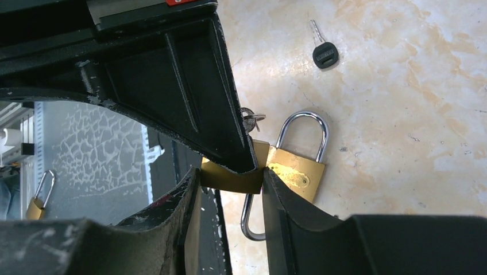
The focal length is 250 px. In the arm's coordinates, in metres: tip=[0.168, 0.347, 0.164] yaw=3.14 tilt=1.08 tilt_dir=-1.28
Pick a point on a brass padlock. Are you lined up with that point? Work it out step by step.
Brass padlock: pixel (300, 171)
Going straight down, the gripper lands at: (237, 173)
Offset right in the image: about 0.003 m
Offset up in the image: about 0.003 m
Image right, in the arm's axes = (cos(yaw), sin(yaw)) = (cos(3.14), sin(3.14)) = (-1.000, 0.002)
Image up, in the arm's axes = (-sin(yaw), cos(yaw)) = (-0.002, -1.000)
Move = offset right * image right + offset up * image up = 0.003 * (-1.000, 0.002) + 0.003 * (-0.002, -1.000) = (-0.003, -0.003) m
Target = tip + move = (0.168, 0.347) + (-0.003, -0.003) = (0.165, 0.344) m
Length of the move = sqrt((-0.003)^2 + (-0.003)^2) = 0.004 m
Lined up (within 0.02 m)? 0.004 < 0.02, so yes
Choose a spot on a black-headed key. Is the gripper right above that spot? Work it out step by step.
Black-headed key: pixel (325, 52)
Going straight down, the gripper lands at: (237, 173)
Offset right in the image: about 0.035 m
Offset up in the image: about 0.133 m
Image right, in the arm's axes = (cos(yaw), sin(yaw)) = (cos(3.14), sin(3.14)) = (-1.000, 0.002)
Image up, in the arm's axes = (-sin(yaw), cos(yaw)) = (-0.002, -1.000)
Move = offset right * image right + offset up * image up = 0.035 * (-1.000, 0.002) + 0.133 * (-0.002, -1.000) = (-0.035, -0.133) m
Target = tip + move = (0.168, 0.347) + (-0.035, -0.133) = (0.133, 0.214) m
Length of the move = sqrt((-0.035)^2 + (-0.133)^2) = 0.138 m
Lined up (within 0.02 m)? 0.138 >= 0.02, so no
